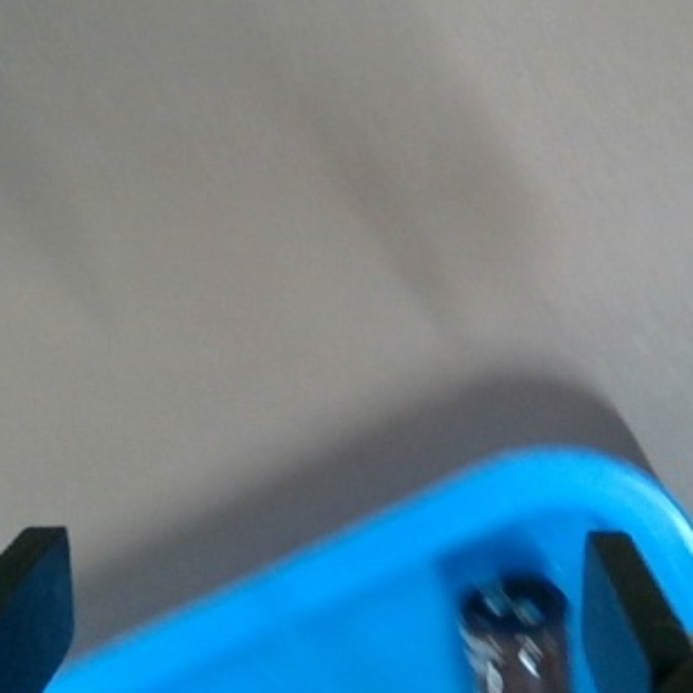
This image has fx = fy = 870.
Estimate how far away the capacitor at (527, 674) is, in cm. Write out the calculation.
Actual size ~ 2.4 cm
Edges: (473, 679), (567, 671)
Size in the image = sqrt((567 - 473)**2 + (679 - 671)**2) = 94 px
Distance from the camera = focal length * actual size / size in the image = 870 * 2.4 / 94 = 22.2 cm
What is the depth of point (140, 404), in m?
0.247
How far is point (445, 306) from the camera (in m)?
0.230
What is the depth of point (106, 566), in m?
0.258
